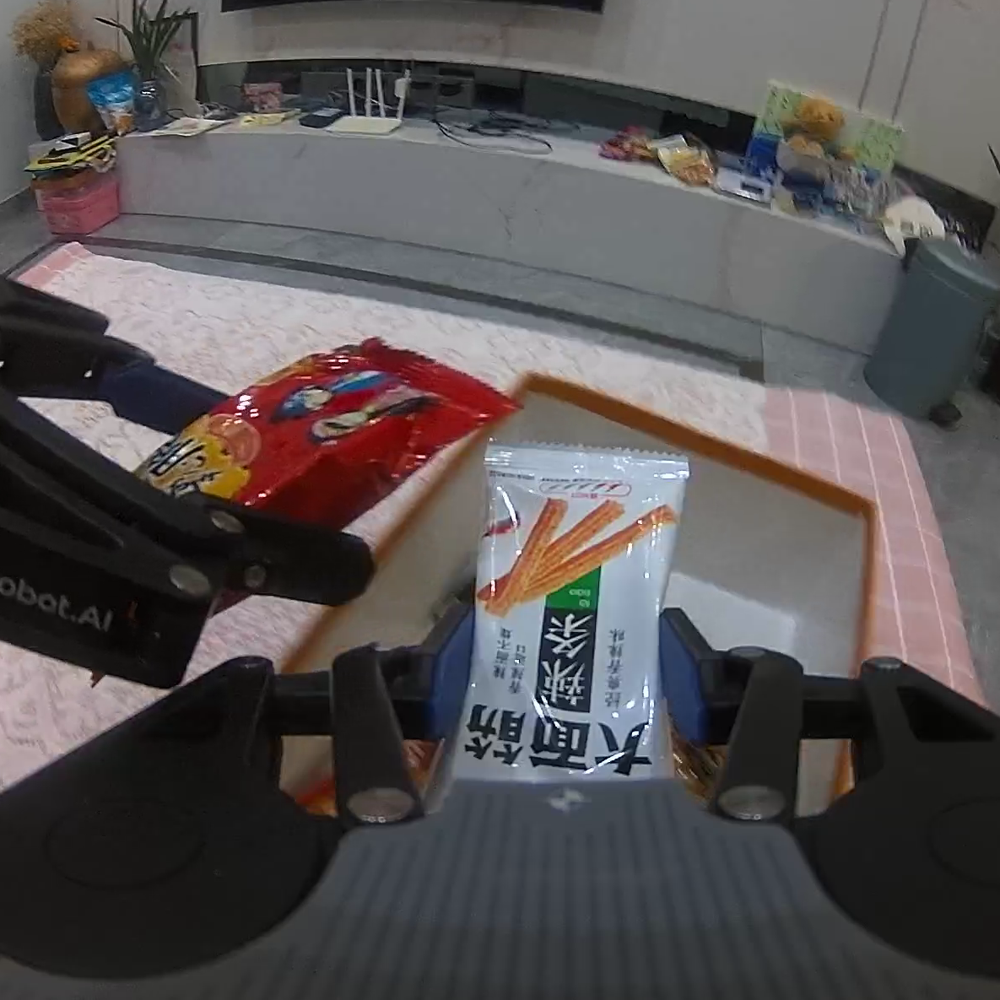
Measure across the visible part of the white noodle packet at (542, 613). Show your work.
True span ≈ 3.8 cm
Edges: (475, 610), (658, 620)
Span in pixels = sqrt((658 - 475)^2 + (620 - 610)^2) = 183 px
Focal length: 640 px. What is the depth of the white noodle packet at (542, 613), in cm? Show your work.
Distance from the camera = focal length * true span / span in pixels = 640 * 3.8 / 183 = 13.3 cm
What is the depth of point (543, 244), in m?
1.54
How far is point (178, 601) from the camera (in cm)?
7.7
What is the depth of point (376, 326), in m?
0.57
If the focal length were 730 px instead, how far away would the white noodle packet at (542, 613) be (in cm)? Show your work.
Distance from the camera = focal length * true span / span in pixels = 730 * 3.8 / 183 = 15.2 cm
